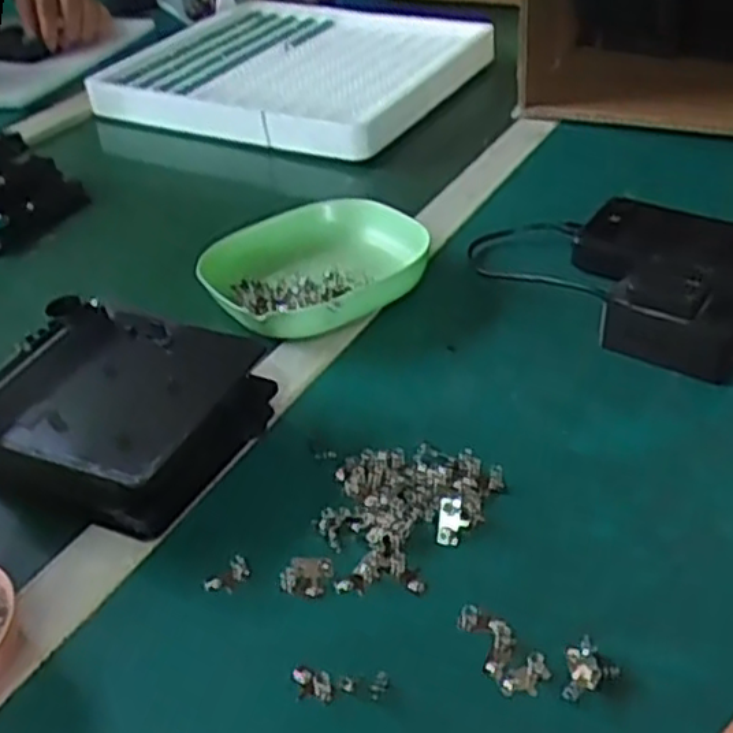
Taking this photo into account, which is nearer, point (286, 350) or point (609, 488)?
point (609, 488)

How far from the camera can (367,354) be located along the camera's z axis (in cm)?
54.2

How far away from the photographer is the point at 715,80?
34.57 inches

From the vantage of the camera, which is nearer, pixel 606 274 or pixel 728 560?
pixel 728 560

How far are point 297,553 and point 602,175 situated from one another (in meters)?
0.50

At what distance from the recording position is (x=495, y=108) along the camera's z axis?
0.88 meters

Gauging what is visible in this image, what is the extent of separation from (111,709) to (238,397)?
17.1cm

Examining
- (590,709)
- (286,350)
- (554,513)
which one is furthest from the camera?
(286,350)

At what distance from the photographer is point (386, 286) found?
548 mm

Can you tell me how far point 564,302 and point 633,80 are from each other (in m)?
0.47

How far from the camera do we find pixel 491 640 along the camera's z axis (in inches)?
14.71

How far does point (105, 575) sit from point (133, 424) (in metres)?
0.07

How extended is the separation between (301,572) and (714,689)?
0.593 feet

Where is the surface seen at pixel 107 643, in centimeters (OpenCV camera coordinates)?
(-11.3, 12.1, 39.0)

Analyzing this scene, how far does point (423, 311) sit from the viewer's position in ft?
1.88

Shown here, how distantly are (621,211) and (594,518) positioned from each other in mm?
265

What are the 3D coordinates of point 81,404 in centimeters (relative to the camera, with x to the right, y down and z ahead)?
(-14.5, 1.9, 45.8)

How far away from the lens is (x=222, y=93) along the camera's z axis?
2.693 feet

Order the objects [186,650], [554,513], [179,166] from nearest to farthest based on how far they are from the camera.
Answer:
[186,650] < [554,513] < [179,166]

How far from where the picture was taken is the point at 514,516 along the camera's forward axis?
0.43 metres

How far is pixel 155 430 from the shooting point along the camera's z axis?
0.44 metres

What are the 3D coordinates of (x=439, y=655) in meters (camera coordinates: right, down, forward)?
(0.031, 0.122, 0.372)

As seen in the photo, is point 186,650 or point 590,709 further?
point 186,650
